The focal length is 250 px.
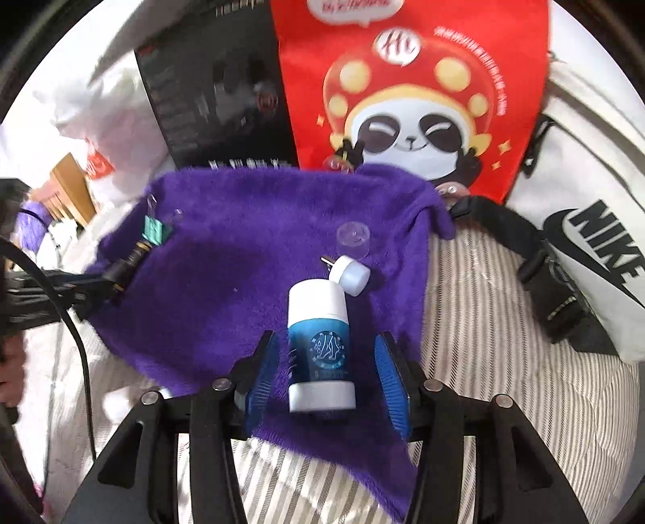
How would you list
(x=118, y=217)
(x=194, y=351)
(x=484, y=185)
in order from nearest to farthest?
(x=194, y=351) → (x=484, y=185) → (x=118, y=217)

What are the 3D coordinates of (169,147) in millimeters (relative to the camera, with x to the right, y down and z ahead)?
(-233, -187, 276)

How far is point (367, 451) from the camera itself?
11.2cm

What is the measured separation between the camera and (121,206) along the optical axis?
1.045 feet

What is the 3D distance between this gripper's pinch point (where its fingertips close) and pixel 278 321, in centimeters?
5.6

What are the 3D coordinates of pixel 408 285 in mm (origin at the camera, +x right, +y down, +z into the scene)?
(52, 8, 155)

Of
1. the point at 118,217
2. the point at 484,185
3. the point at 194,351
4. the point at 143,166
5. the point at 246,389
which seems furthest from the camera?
the point at 118,217

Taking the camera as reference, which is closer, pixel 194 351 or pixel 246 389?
pixel 246 389

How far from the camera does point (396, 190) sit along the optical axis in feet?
0.63

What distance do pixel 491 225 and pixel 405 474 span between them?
0.718ft

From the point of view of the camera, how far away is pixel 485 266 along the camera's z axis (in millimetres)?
190

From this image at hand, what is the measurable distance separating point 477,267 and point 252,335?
0.19m

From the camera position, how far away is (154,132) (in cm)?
25.2

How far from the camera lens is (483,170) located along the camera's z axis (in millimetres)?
186

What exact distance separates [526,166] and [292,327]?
0.25 m

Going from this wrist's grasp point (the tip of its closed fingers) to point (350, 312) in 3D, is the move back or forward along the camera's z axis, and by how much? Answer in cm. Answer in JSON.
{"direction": "forward", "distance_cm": 4.2}

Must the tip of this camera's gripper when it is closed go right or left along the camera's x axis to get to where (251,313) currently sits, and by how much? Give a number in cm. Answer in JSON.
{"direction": "left", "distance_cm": 5.8}

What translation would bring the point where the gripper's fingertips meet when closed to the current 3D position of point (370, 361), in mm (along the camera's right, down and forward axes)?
(27, 19, 21)

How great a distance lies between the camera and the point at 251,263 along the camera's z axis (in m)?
0.20

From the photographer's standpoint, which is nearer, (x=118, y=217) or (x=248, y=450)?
(x=248, y=450)

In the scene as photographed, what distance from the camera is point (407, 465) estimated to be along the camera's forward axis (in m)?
0.09

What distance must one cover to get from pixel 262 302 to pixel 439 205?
0.517ft

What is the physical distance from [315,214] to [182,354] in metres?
0.17

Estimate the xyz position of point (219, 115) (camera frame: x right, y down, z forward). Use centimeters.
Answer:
(-12.6, -18.5, 22.7)

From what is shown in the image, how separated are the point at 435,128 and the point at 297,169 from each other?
13.4cm

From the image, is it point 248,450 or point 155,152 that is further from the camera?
point 155,152

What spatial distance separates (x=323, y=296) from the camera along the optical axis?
0.14 meters
